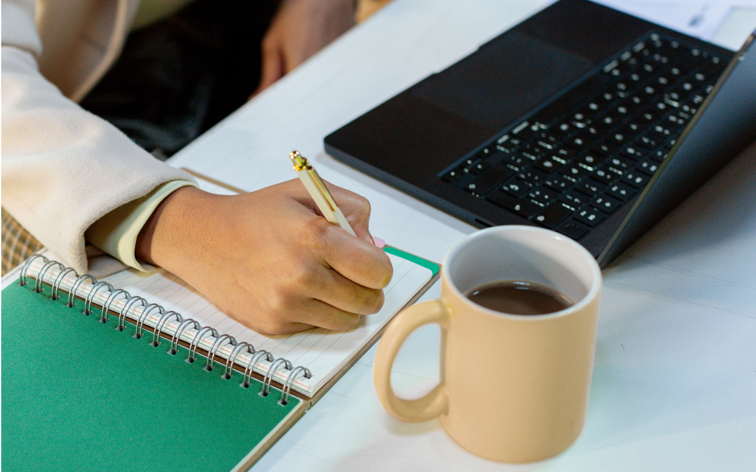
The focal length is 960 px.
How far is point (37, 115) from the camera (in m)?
0.58
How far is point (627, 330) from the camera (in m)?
0.50
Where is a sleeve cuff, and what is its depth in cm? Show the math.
Pixel: (129, 224)
Edge pixels: (101, 250), (184, 180)
Apparent span = √((184 - 101)² + (250 - 180)²) = 109 px
Real span ≈ 6.1 cm
Depth = focal length × real span / apparent span = 960 × 6.1 / 109 = 53.7 cm
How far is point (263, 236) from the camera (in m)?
0.49
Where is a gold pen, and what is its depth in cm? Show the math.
Pixel: (319, 191)
Edge pixels: (291, 151), (352, 235)
Apparent span = √((352 - 291)² + (235 - 151)²) = 104 px
Real span ≈ 4.9 cm
Depth = focal length × real span / apparent span = 960 × 4.9 / 104 = 45.2 cm
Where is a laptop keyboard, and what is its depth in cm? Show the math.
Pixel: (594, 137)
Edge pixels: (494, 204), (721, 58)
Apparent span = √((721 - 494)² + (204 - 58)²) = 270 px
Real span ≈ 16.8 cm
Depth = focal length × real span / apparent span = 960 × 16.8 / 270 = 59.7 cm
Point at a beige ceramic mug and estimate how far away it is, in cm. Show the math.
Pixel: (505, 350)
Edge pixels: (473, 450), (541, 230)
Apparent span = √((541 - 473)² + (450 - 230)²) = 230 px
Real span ≈ 9.9 cm
Depth = focal length × real span / apparent span = 960 × 9.9 / 230 = 41.3 cm
